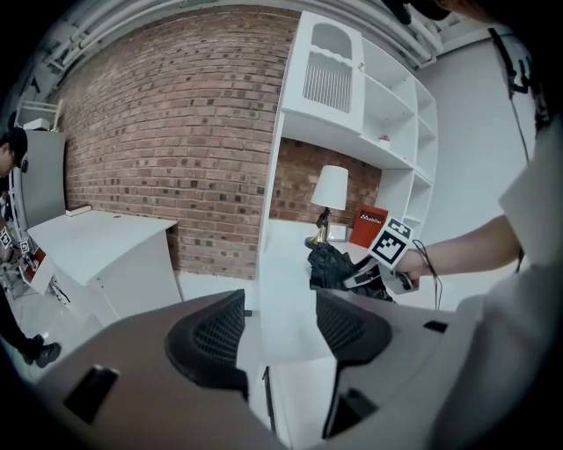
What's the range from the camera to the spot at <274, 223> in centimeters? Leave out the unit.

70.1

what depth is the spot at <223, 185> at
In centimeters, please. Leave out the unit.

67.7

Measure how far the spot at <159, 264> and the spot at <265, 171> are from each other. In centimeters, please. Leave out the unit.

77.4

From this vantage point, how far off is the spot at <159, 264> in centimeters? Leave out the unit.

55.8

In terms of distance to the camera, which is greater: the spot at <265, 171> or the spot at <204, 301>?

spot at <265, 171>

